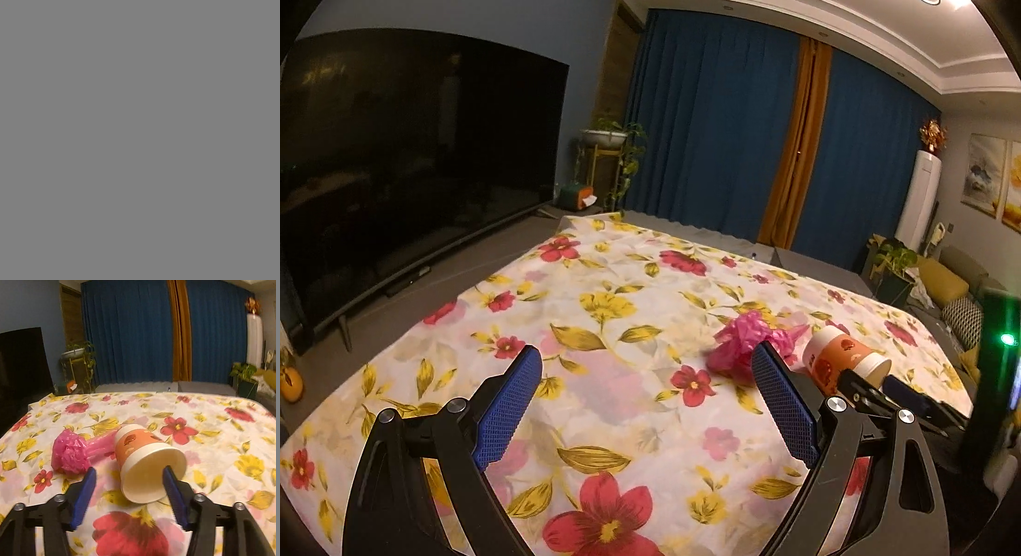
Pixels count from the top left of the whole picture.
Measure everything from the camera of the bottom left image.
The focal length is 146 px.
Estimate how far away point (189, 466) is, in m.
0.186
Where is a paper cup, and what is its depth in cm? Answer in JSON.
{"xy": [148, 464], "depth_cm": 12.3}
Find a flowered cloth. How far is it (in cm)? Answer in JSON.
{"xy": [235, 450], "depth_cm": 19.3}
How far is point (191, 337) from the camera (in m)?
2.055
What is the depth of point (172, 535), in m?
0.116
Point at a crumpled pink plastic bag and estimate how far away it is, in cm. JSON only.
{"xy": [75, 452], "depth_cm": 17.2}
